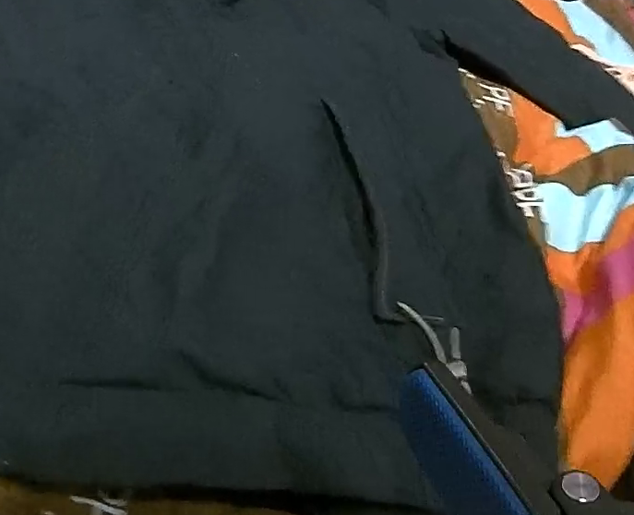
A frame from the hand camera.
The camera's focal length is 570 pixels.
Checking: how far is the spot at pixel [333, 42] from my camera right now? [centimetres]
Looks like 44.8 centimetres.
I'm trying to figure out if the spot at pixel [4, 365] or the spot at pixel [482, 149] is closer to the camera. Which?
The spot at pixel [4, 365] is nearer the lens.
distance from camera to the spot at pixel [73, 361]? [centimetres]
About 19.8 centimetres.
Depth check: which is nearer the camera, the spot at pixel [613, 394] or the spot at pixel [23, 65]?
The spot at pixel [613, 394] is closer to the camera.
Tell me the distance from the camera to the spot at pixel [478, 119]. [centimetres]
Depth: 37.3 centimetres.
